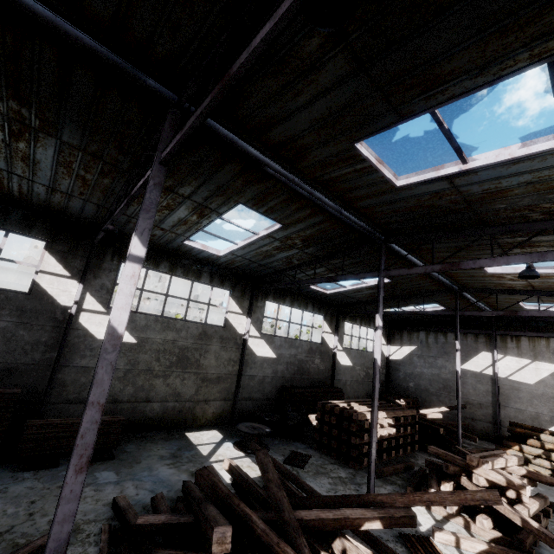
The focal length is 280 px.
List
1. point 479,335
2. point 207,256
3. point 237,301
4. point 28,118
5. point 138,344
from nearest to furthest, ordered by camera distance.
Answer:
point 28,118
point 138,344
point 207,256
point 237,301
point 479,335

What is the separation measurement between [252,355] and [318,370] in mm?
5893

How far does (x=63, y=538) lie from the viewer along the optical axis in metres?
3.78

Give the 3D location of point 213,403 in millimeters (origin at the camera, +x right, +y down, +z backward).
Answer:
(-3189, 6356, -13883)

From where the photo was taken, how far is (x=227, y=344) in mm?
14695

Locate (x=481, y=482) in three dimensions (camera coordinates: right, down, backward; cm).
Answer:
(588, 590, -795)

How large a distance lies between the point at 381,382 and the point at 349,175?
22.2 m

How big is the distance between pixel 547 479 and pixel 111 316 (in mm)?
12801

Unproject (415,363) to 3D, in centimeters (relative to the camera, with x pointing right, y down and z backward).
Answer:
(1169, 725, -2331)

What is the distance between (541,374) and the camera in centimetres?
1758

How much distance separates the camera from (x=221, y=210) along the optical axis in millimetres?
9383

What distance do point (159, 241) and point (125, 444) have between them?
316 inches

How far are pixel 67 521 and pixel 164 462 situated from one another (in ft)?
20.5

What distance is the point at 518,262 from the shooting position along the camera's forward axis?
7.16 m

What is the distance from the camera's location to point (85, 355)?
35.0 ft

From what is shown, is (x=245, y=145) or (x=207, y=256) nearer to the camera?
(x=245, y=145)

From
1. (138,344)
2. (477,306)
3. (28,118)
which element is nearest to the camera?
(28,118)

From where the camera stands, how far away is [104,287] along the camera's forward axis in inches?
444

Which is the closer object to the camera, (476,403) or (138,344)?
(138,344)

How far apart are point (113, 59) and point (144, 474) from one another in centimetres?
1044

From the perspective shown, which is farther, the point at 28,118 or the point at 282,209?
the point at 282,209

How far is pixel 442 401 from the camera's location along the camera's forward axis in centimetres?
2117

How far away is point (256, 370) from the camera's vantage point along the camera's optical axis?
15773 millimetres
